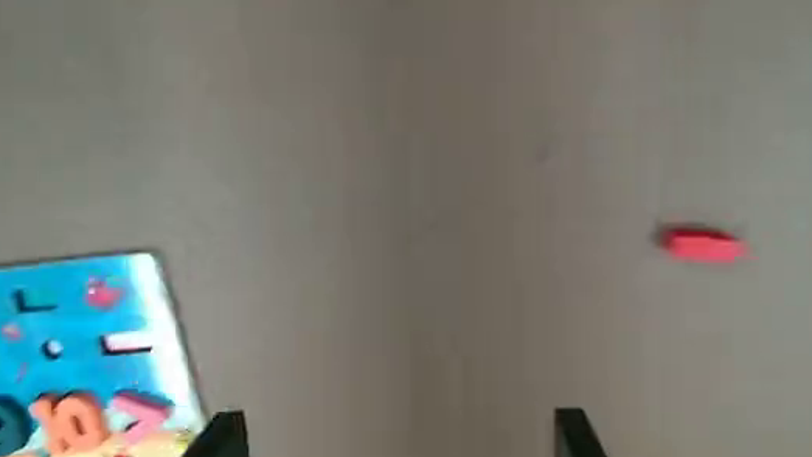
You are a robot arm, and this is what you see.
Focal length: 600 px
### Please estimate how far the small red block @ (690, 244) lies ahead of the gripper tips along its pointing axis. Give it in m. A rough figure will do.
Approx. 0.14 meters.

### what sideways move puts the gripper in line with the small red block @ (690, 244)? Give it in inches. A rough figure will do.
5 inches to the right, roughly.

